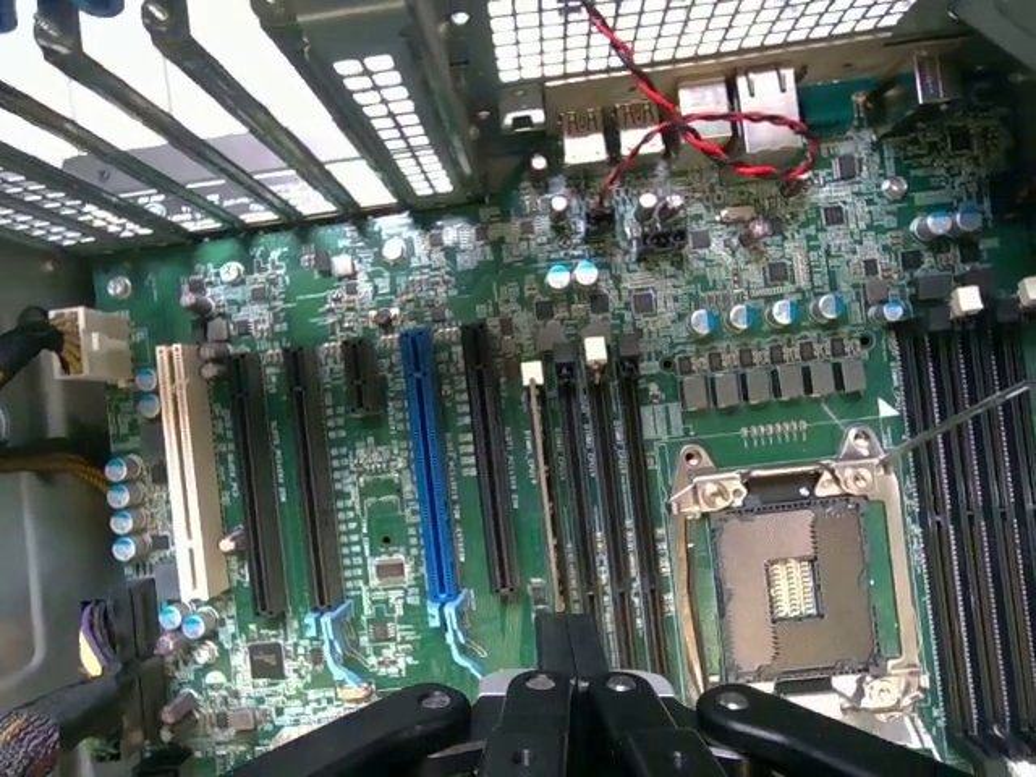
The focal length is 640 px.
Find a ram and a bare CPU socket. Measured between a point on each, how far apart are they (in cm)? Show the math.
Ram: at (546, 484), depth ≈ 21.4 cm
Bare CPU socket: at (795, 575), depth ≈ 21.3 cm
Offset in the image plane ≈ 8.9 cm
Depth offset = 21.4 − 21.3 = 0.1 cm
Straight-line distance = √(offset in the image plane² + depth offset²) = √(8.9² + 0.1²) = 8.9 cm
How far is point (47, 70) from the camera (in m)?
0.123
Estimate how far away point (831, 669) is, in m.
0.209
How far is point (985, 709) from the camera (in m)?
0.205
